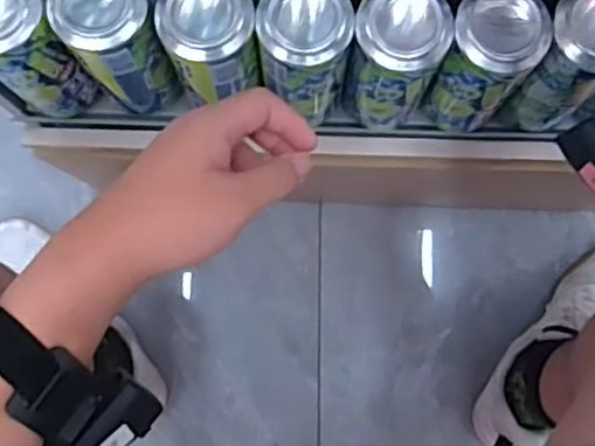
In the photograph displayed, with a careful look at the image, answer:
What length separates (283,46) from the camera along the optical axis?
0.500 meters

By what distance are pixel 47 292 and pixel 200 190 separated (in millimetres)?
85

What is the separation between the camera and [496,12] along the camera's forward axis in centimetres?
48.2

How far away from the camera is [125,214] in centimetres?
35.7

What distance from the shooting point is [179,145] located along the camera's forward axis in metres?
0.373

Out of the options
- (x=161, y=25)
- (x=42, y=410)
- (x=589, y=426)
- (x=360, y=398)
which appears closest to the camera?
(x=42, y=410)

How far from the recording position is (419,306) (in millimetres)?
933

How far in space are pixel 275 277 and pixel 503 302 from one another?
294mm

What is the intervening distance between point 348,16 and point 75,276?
0.841 ft

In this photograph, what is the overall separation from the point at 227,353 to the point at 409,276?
0.250m

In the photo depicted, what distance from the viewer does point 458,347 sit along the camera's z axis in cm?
93.4

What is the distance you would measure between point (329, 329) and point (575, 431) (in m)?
0.489

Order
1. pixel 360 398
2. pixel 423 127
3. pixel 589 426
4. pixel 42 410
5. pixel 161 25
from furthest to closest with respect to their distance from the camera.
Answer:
pixel 360 398 > pixel 423 127 > pixel 161 25 > pixel 589 426 > pixel 42 410

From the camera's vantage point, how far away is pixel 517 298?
938 mm

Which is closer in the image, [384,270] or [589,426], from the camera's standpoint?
[589,426]

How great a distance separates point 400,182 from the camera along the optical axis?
3.104ft

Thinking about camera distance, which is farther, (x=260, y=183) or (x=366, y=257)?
(x=366, y=257)

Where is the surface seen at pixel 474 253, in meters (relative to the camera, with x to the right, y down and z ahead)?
(0.230, 0.040, 0.952)

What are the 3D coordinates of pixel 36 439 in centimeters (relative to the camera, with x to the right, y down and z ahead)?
(-12.0, 10.0, 34.6)

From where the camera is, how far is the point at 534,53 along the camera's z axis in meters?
0.490

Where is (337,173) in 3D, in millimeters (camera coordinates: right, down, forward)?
(52, -64, 945)

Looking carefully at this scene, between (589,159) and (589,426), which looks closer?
(589,159)
